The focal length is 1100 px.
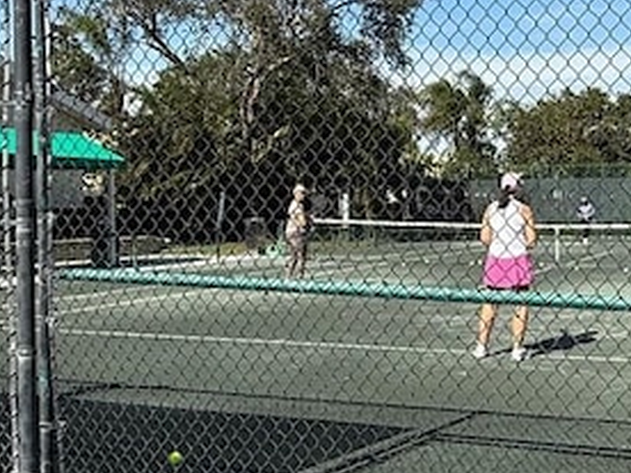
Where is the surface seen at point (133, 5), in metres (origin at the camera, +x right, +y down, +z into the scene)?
(-1.73, -2.24, 11.00)

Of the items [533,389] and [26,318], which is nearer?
[26,318]

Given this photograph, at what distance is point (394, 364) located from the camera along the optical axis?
10.5 meters

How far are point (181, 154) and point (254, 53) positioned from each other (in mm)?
2301

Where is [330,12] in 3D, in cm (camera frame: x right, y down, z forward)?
(13, -184, 904)

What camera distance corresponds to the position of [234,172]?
36.5 ft

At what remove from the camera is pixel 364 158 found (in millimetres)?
8187

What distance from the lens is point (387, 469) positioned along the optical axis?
6467 millimetres

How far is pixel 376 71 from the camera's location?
7947mm

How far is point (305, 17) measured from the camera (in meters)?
10.4

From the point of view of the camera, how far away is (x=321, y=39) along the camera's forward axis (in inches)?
407

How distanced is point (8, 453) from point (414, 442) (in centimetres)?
246

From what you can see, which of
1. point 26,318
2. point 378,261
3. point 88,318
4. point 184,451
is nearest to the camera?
point 26,318

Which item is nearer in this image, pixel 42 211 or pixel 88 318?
pixel 42 211

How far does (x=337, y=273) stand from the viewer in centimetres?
1424

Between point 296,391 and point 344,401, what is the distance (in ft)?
2.01

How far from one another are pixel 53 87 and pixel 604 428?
4.55m

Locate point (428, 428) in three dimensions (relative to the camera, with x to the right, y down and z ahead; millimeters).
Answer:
(785, 1330, 7559)

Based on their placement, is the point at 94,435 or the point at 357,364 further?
the point at 357,364

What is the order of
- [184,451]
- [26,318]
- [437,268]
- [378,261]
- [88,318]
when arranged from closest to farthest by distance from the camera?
[26,318] → [184,451] → [378,261] → [437,268] → [88,318]

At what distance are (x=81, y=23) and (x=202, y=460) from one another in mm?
26708

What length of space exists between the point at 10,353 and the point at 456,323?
9.97 m

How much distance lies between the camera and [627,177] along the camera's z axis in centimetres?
519
